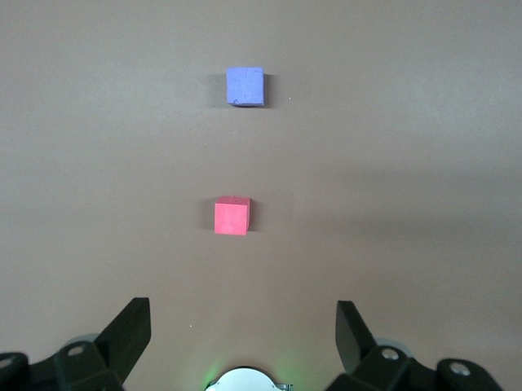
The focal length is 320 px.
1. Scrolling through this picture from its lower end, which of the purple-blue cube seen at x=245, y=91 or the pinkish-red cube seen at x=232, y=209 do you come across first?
the pinkish-red cube
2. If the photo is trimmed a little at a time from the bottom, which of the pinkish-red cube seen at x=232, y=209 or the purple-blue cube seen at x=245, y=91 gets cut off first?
the pinkish-red cube
